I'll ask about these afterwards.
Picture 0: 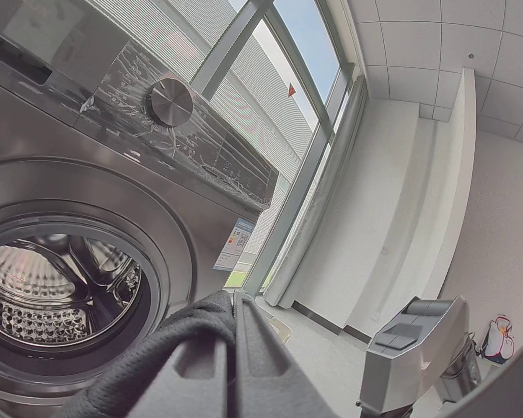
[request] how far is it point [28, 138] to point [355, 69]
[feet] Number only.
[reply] 10
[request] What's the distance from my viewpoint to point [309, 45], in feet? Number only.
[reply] 5
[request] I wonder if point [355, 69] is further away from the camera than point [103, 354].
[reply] Yes
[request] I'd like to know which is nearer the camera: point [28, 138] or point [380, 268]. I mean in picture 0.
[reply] point [28, 138]
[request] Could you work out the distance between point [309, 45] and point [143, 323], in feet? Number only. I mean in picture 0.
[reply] 7
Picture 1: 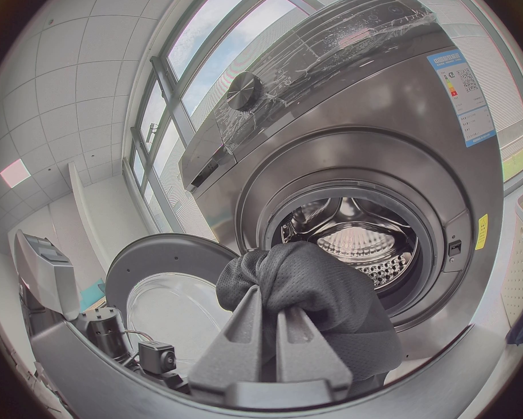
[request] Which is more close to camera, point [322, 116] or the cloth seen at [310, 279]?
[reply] cloth seen at [310, 279]
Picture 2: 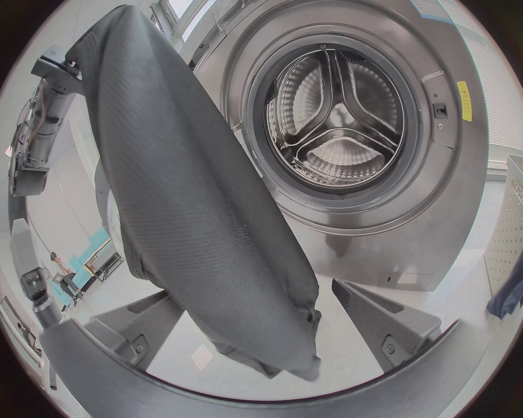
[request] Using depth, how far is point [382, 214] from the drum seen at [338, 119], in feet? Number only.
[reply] 1
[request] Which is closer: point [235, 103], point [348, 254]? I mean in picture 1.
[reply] point [235, 103]
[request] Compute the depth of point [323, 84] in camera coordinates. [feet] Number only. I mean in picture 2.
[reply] 1
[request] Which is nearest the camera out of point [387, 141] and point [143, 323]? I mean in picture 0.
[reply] point [143, 323]
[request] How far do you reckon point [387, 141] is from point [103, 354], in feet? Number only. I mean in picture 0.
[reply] 10
